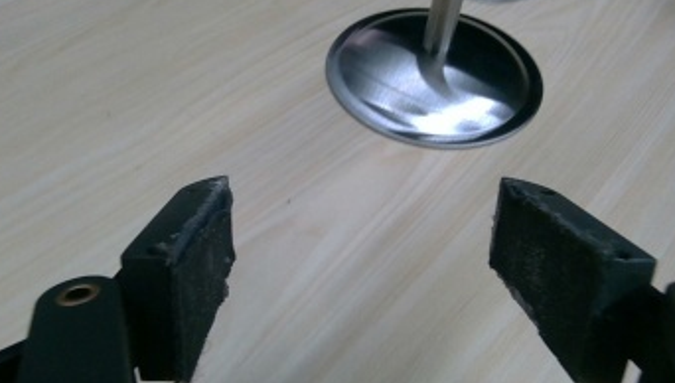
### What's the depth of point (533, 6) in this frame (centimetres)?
Close to 35.6 centimetres.

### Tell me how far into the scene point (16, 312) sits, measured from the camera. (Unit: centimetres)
The camera is 19.3 centimetres from point (16, 312).

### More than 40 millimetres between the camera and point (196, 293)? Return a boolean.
true

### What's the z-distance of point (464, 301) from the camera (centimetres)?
20.6 centimetres.

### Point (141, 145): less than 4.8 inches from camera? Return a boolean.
false

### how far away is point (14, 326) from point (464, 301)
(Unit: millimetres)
207 millimetres or so.

